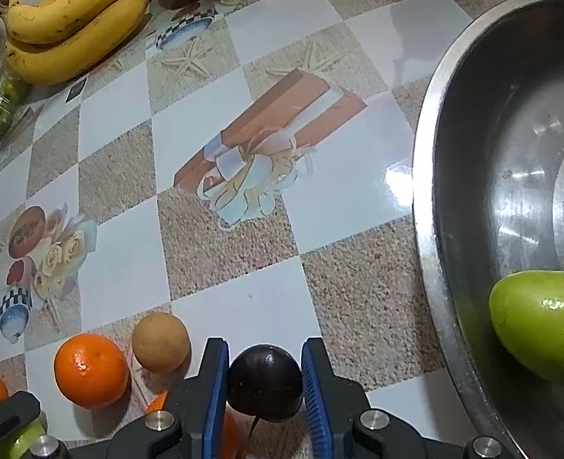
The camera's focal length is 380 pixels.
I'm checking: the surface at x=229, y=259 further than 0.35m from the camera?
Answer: no
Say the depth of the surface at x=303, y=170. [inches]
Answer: 6.8in
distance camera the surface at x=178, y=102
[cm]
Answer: 22.0cm
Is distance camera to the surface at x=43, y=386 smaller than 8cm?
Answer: no
